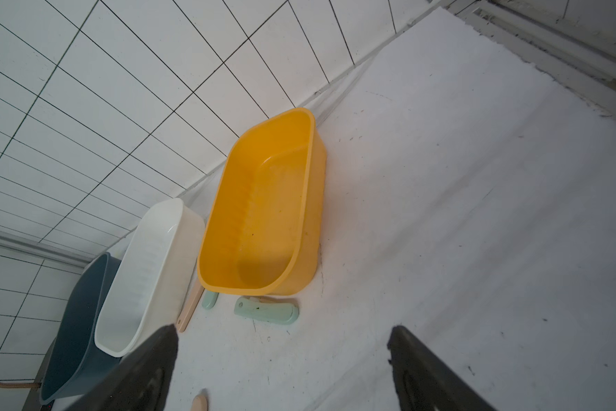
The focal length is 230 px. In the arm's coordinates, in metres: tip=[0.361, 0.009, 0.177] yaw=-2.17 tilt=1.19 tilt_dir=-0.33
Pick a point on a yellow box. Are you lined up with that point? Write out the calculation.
Yellow box: at (260, 245)
Spot straight below the gripper: (387, 367)
Offset right in the picture: about -0.143 m
Offset up in the picture: about 0.146 m
Picture right, in the arm's axes = (cos(yaw), sin(yaw)) = (cos(-2.17), sin(-2.17)) = (-0.564, -0.826)
Picture up, in the arm's axes = (-sin(yaw), cos(yaw)) = (0.826, -0.564)
Move = offset right * picture right + offset up * picture up = -0.143 * (-0.564, -0.826) + 0.146 * (0.826, -0.564) = (0.201, 0.036) m
Target = tip + move = (0.361, 0.009) + (0.201, 0.036) = (0.562, 0.045) m
Length of the move = sqrt(0.201^2 + 0.036^2) = 0.204 m
Lined up (within 0.02 m)? 0.204 >= 0.02, so no
